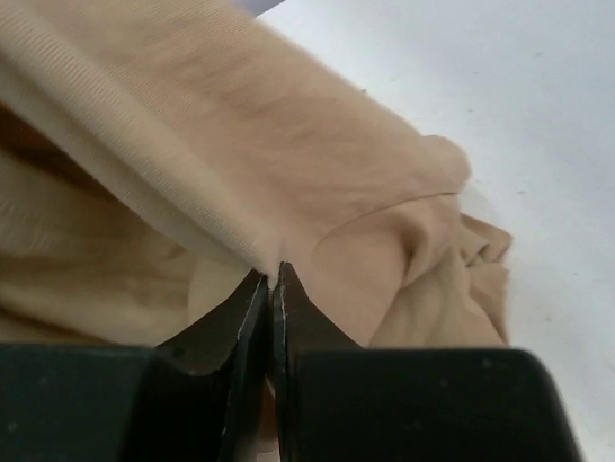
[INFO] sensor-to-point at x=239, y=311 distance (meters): 0.100
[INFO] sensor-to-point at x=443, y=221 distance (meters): 0.225
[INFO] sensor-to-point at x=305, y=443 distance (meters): 0.030
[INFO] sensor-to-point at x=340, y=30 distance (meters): 0.505
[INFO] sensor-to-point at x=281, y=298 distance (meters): 0.111
